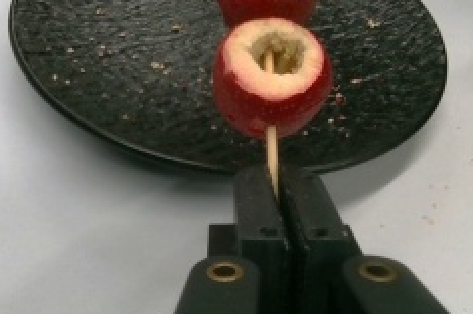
Tell me the width of the cored red fruit at (276, 97) in the real world.
a: 1.4 inches b: 1.0 inches
-> b
Range to the round black textured plate?
a: 1.0 inches b: 8.3 inches c: 4.1 inches d: 2.0 inches
-> b
Looking at this photo, what's the depth of the cored red fruit at (276, 97)?
a: 3.5 inches b: 5.5 inches
-> a
